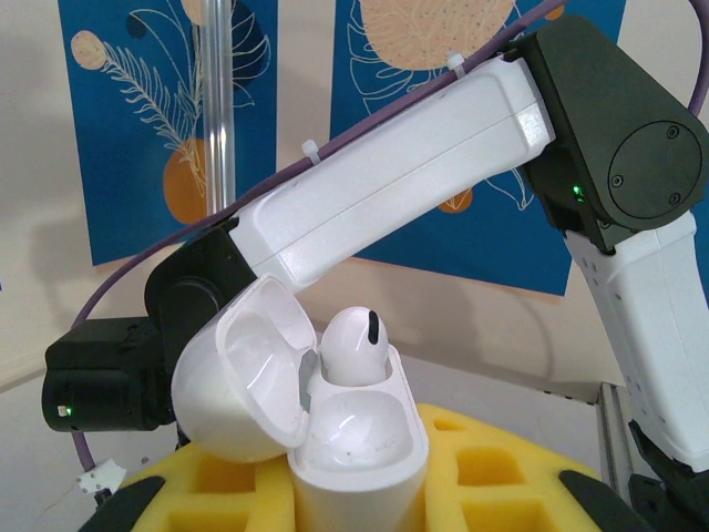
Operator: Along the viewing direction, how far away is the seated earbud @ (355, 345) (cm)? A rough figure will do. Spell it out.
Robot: eight centimetres
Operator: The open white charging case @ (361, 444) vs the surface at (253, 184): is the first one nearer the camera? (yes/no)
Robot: yes
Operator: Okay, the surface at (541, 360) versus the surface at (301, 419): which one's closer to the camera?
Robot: the surface at (301, 419)
